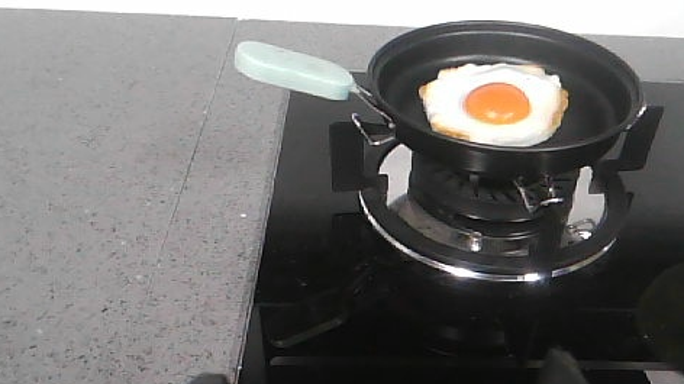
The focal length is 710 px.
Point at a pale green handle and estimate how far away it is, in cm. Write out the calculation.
Pixel: (273, 65)
Opposite edges: (236, 54), (354, 87)
Span in the image = sqrt((354 - 236)^2 + (87 - 54)^2) = 123 px
Physical span ≈ 6.5 cm
Distance from the camera = focal length * physical span / span in the image = 710 * 6.5 / 123 = 37.5 cm
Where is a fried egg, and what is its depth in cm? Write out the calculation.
Pixel: (481, 103)
Opposite edges: (423, 105), (567, 105)
Span in the image = 567 - 423 = 144 px
Physical span ≈ 8.9 cm
Distance from the camera = focal length * physical span / span in the image = 710 * 8.9 / 144 = 43.9 cm
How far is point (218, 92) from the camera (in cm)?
58.1
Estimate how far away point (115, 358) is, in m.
0.373
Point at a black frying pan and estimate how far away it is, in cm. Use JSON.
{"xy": [605, 87], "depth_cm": 45.6}
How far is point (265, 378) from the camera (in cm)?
36.5
